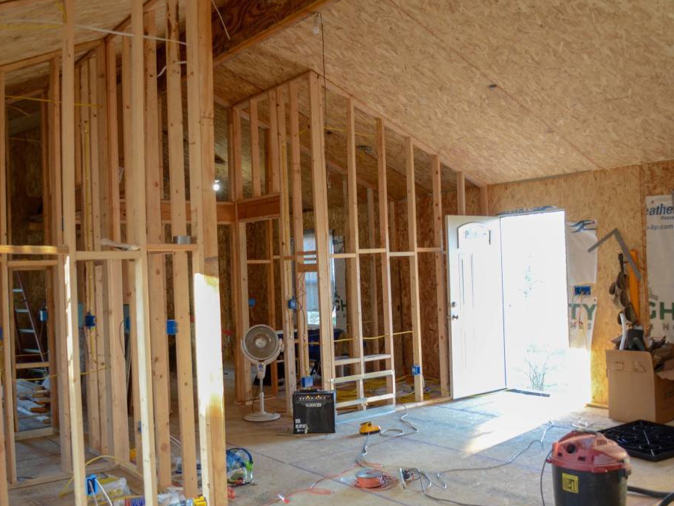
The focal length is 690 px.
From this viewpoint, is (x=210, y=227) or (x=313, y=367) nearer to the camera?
(x=210, y=227)

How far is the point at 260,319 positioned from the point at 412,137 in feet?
21.5

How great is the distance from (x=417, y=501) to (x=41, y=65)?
535 cm

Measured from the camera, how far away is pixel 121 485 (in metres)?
5.58

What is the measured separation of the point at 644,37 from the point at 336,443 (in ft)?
15.9

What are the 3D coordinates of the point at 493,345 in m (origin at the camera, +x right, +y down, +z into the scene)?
(2.14, 1.27, 9.47)

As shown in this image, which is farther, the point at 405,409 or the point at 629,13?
the point at 405,409

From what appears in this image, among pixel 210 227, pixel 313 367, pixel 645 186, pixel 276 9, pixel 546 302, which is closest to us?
pixel 210 227

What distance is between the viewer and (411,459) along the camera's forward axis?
6.48 meters

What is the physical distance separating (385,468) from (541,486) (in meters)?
1.49

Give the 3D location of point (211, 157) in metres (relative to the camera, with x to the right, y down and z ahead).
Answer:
(-0.94, -0.71, 5.15)

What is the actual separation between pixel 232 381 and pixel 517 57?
7.11 m

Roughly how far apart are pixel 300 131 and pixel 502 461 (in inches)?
209

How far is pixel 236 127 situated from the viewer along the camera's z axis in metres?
9.46

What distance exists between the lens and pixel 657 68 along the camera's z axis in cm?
627

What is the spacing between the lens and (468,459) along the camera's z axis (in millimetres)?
6412

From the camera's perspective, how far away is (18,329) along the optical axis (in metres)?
10.4

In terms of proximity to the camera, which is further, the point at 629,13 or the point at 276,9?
the point at 276,9

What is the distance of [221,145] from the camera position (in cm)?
1179

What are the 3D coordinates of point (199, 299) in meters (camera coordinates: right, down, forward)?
(-1.01, 0.34, 5.05)

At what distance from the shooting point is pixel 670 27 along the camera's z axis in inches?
226

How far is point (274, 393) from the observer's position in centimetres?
972

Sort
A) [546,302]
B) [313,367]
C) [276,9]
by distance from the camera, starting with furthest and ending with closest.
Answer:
[546,302] > [313,367] > [276,9]
